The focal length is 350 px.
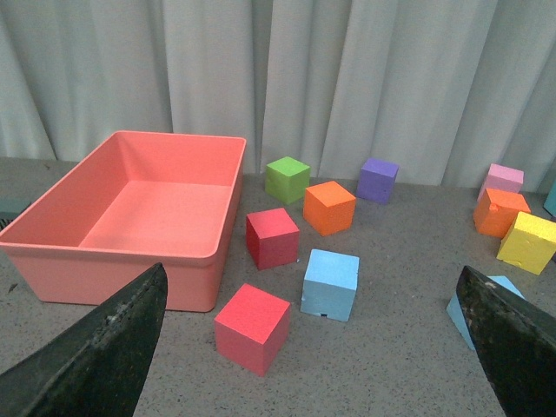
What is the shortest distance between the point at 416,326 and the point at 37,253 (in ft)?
1.476

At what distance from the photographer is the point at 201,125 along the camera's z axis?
0.712 meters

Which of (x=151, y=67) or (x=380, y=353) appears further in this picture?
(x=151, y=67)

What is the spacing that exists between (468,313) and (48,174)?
830 millimetres

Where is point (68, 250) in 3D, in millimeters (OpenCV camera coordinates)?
(-223, 40, 367)

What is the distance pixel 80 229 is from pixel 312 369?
398 millimetres

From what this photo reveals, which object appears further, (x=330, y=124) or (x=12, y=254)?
(x=330, y=124)

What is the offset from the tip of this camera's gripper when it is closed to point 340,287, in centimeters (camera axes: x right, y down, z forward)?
(6.3, 6.8, 30.0)

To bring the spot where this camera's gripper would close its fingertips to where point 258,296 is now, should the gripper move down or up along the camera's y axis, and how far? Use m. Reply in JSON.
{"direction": "down", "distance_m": 0.073}

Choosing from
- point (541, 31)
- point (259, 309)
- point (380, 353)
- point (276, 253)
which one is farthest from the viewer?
point (541, 31)

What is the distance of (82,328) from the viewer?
0.071 m

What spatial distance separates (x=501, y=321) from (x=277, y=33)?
0.607 m

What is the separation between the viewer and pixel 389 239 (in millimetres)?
583

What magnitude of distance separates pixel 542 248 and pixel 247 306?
0.444 metres

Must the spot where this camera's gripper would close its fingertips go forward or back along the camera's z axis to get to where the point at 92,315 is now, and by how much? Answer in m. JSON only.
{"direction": "back", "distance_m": 0.027}

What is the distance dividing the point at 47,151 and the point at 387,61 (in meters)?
0.741

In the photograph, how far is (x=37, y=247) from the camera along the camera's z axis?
366mm

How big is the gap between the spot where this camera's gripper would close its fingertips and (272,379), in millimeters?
308

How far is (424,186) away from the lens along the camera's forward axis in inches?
29.62

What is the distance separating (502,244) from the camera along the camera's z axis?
1.789 ft

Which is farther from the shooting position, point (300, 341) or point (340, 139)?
point (340, 139)

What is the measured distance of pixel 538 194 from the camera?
0.746 metres

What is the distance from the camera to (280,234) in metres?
0.475

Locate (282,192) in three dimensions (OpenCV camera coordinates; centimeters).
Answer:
(1.0, -4.0, 65.1)

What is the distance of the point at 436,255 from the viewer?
55.2 cm

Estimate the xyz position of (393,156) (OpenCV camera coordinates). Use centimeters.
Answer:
(24.4, -11.9, 72.6)

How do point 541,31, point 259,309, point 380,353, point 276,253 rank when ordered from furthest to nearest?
point 541,31
point 276,253
point 380,353
point 259,309
